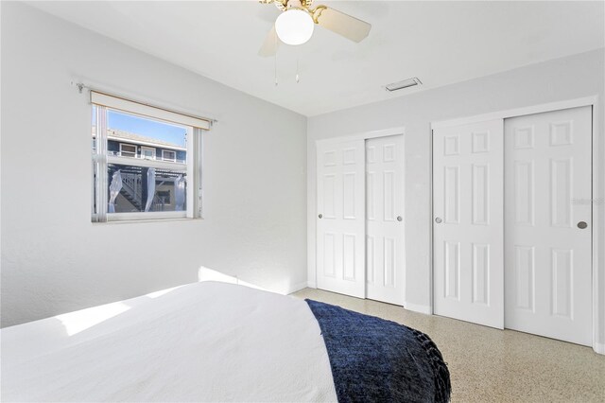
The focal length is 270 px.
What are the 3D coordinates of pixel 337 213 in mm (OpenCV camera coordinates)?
(478, 159, 3688)

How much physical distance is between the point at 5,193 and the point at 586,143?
4.21 meters

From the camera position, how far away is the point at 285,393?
79 centimetres

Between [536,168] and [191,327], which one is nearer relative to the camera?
[191,327]

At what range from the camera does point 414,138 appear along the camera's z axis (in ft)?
10.0

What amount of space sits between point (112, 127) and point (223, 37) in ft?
3.64

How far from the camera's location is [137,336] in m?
1.08

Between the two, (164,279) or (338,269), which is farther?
(338,269)

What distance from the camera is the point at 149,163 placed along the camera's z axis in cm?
238

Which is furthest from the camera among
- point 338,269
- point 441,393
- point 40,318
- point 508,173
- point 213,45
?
point 338,269

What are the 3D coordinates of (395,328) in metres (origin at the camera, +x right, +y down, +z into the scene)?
(0.41, 0.57, 1.22)

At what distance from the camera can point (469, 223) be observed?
2.78 m

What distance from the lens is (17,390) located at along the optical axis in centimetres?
77

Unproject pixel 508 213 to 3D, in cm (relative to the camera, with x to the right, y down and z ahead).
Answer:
(198, 11, 263)

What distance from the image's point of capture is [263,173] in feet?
10.7

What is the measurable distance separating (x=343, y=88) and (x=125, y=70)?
6.59ft

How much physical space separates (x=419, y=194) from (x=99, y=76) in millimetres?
3082

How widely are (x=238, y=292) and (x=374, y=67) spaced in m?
2.23

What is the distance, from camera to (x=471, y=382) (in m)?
1.84

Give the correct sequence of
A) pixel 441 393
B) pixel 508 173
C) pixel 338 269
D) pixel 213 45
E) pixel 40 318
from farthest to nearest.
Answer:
pixel 338 269 → pixel 508 173 → pixel 213 45 → pixel 40 318 → pixel 441 393

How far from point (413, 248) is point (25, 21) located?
365cm

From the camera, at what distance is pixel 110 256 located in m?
2.02

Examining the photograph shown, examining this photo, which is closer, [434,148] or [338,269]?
[434,148]
